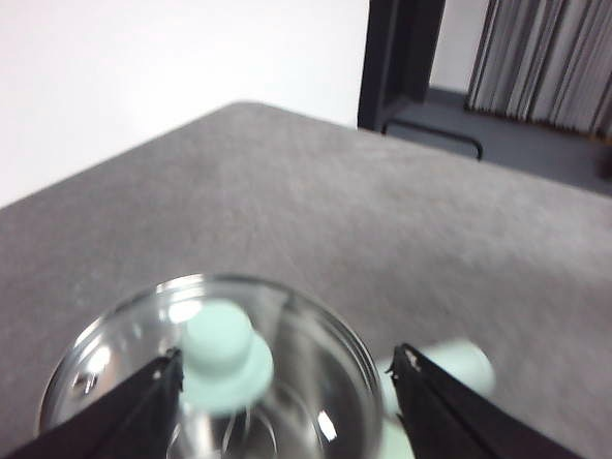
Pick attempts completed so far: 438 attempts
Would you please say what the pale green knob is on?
The pale green knob is on top of the clear round lid.

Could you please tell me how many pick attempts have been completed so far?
438 attempts

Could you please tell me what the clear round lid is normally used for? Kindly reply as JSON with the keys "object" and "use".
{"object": "clear round lid", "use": "covering a pot or pan while cooking"}

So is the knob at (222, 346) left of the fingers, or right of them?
left

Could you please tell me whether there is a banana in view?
No, there is no banana in view.

